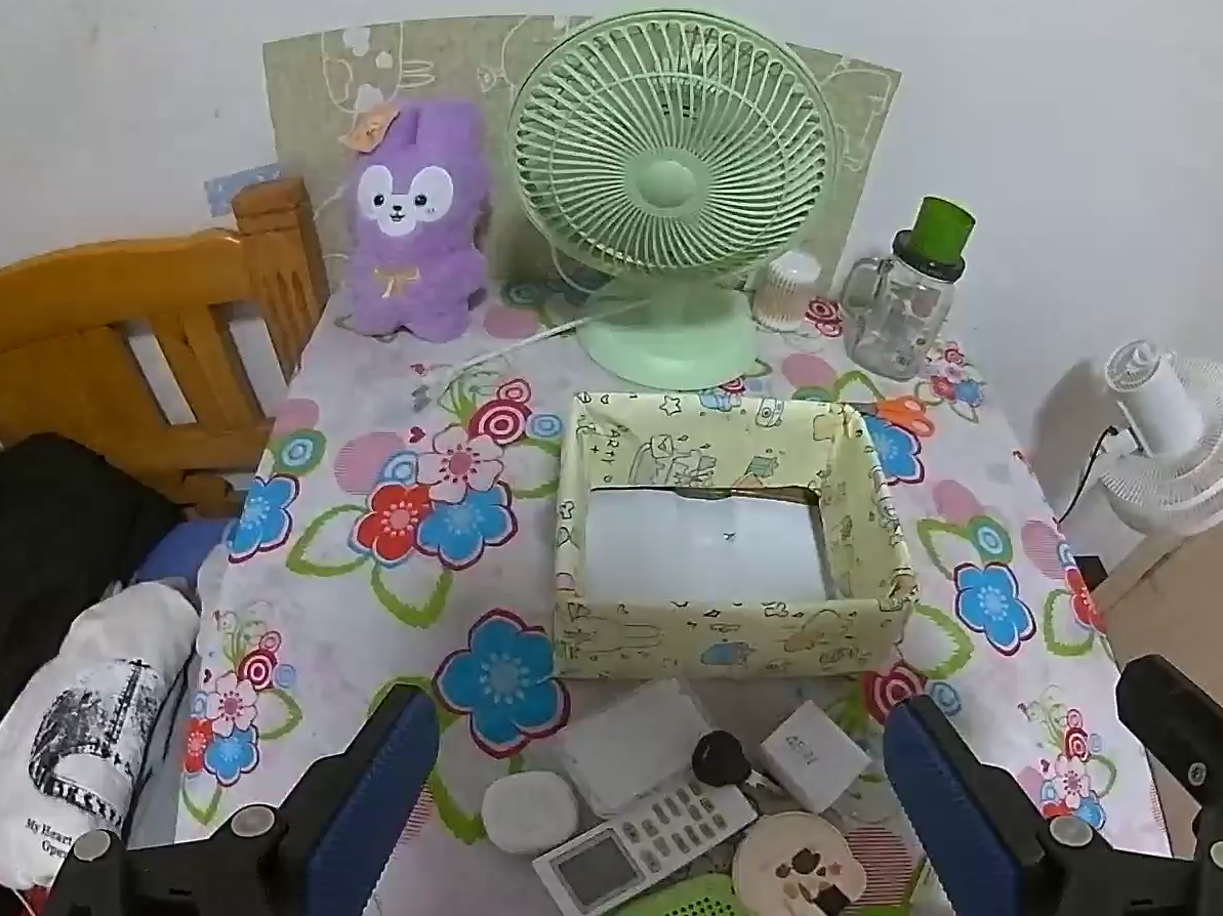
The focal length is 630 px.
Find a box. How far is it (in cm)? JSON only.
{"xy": [687, 442], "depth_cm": 42.3}
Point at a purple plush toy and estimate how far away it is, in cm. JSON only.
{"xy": [419, 188], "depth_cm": 45.9}
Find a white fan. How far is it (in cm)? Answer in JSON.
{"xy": [1188, 410], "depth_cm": 62.0}
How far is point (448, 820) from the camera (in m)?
0.319
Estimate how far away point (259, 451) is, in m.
0.713
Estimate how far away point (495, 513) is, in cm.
44.9
